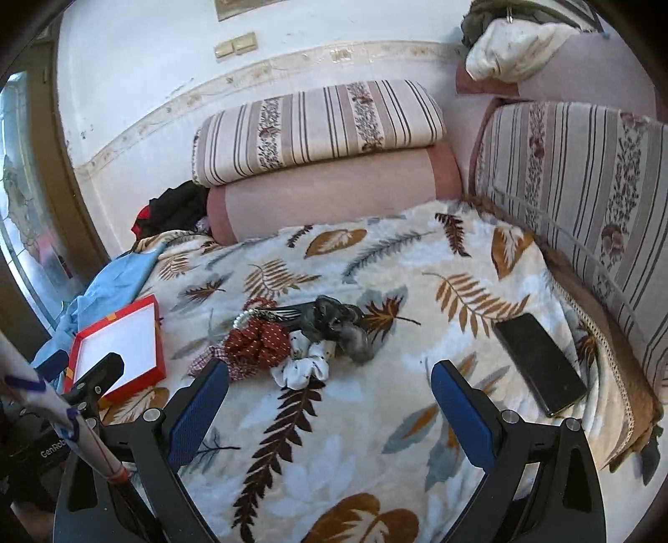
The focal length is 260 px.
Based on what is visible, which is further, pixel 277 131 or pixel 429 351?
pixel 277 131

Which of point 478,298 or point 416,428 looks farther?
point 478,298

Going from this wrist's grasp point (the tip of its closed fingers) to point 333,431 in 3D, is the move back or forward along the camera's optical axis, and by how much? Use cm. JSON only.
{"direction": "forward", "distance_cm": 11.6}

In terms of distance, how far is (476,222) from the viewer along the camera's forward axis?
1.667 ft

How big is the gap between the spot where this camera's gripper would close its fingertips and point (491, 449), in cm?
8.9

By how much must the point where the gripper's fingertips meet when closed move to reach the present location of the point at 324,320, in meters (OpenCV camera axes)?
(-0.008, 0.001, 0.164)

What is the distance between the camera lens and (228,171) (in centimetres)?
63.5

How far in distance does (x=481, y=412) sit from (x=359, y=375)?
0.243m

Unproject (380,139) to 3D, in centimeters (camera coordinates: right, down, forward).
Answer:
(13.3, -38.5, 57.7)

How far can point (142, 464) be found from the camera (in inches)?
1.66

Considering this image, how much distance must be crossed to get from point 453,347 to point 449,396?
237mm

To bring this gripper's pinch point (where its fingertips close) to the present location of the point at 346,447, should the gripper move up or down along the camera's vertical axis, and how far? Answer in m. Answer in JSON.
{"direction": "down", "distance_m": 0.128}

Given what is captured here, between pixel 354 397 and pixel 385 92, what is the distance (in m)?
0.799

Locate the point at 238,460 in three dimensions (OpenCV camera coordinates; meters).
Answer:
(-0.102, 0.191, 0.226)

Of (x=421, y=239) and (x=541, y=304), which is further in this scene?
(x=421, y=239)

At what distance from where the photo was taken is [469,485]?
0.163m

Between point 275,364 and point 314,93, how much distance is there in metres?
0.787

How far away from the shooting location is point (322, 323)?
292 mm

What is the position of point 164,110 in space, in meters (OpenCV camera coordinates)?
(-0.700, -0.754, 0.717)

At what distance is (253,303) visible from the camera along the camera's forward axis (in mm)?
462

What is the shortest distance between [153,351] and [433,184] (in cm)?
80.3

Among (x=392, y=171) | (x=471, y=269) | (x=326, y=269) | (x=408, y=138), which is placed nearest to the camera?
(x=471, y=269)

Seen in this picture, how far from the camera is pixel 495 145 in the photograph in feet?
1.629

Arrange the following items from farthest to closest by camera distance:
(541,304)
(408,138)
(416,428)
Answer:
(408,138) > (541,304) > (416,428)

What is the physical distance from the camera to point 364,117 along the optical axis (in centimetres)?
58.3

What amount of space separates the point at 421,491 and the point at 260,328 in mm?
273

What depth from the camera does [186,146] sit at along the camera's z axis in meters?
0.825
